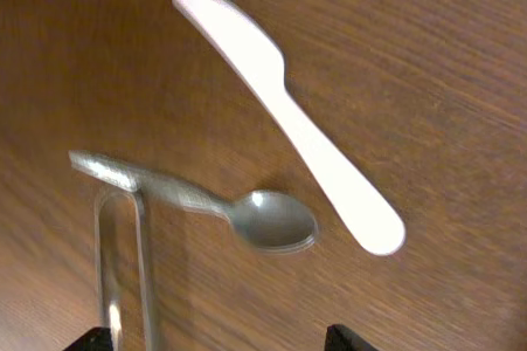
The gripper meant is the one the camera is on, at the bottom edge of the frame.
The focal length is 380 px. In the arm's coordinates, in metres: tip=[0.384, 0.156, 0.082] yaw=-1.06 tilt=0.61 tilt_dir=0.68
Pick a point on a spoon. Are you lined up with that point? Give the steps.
Spoon: pixel (269, 217)
Where the gripper would land if it went straight down: (241, 308)
Error right in the picture ≈ 0.015 m
Error up in the picture ≈ 0.045 m
Picture right, in the arm's axes = (cos(yaw), sin(yaw)) = (cos(-1.06), sin(-1.06)) = (0.489, -0.872)
Picture up, in the arm's axes = (-sin(yaw), cos(yaw)) = (0.872, 0.489)
Move = error right × picture right + error up × picture up = 0.015 × (0.489, -0.872) + 0.045 × (0.872, 0.489) = (0.047, 0.009) m
Goal = tip + move = (0.384, 0.156) + (0.047, 0.009) = (0.431, 0.165) m
Distance to move = √(0.047² + 0.009²) = 0.048 m
Lined up (within 0.02 m)? 0.048 ≥ 0.02, so no
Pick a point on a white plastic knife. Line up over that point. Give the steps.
White plastic knife: pixel (250, 52)
Where the gripper would land if it went straight down: (241, 308)
Error right in the picture ≈ 0.005 m
Error up in the picture ≈ 0.132 m
Picture right, in the arm's axes = (cos(yaw), sin(yaw)) = (cos(-1.06), sin(-1.06)) = (0.489, -0.872)
Picture up, in the arm's axes = (-sin(yaw), cos(yaw)) = (0.872, 0.489)
Move = error right × picture right + error up × picture up = 0.005 × (0.489, -0.872) + 0.132 × (0.872, 0.489) = (0.118, 0.060) m
Goal = tip + move = (0.384, 0.156) + (0.118, 0.060) = (0.502, 0.216) m
Distance to move = √(0.118² + 0.060²) = 0.132 m
Lined up already (within 0.02 m)? 0.132 ≥ 0.02, so no
